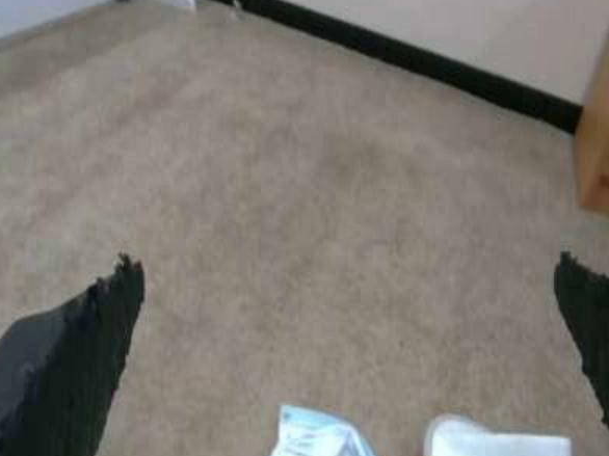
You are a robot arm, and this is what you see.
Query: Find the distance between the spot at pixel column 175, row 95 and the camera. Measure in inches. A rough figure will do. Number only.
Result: 40
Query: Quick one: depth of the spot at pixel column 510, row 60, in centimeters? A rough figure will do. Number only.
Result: 123
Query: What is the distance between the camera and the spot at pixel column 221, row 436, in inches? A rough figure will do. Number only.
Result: 20
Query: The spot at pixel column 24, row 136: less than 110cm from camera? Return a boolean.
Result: true
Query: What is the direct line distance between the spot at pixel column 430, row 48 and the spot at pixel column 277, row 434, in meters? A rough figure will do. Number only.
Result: 0.99
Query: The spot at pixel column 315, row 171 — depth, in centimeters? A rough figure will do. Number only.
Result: 90
